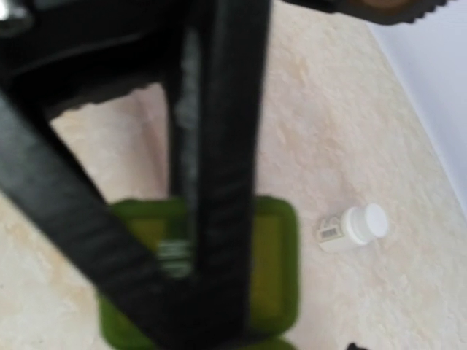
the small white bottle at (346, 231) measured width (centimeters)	3.2
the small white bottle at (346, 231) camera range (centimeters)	29.5
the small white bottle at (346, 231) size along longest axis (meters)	0.062
